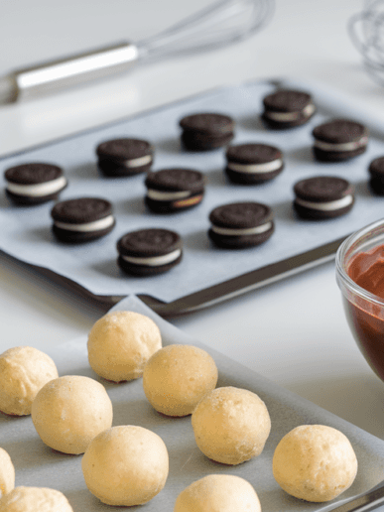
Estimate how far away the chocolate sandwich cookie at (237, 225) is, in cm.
146.1
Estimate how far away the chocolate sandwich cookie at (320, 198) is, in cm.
150.3
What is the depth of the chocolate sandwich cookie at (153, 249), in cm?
142.4
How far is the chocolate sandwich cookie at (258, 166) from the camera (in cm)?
154.3
